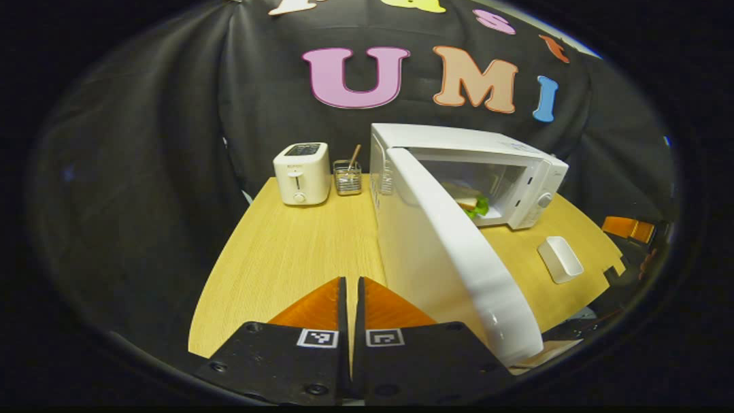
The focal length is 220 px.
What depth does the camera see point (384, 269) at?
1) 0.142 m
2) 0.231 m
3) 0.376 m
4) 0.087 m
3
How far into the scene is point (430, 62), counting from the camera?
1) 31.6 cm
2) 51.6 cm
2
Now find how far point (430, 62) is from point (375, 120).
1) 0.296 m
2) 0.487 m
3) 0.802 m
1
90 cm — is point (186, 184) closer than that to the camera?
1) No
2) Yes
2
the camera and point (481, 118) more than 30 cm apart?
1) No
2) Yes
2
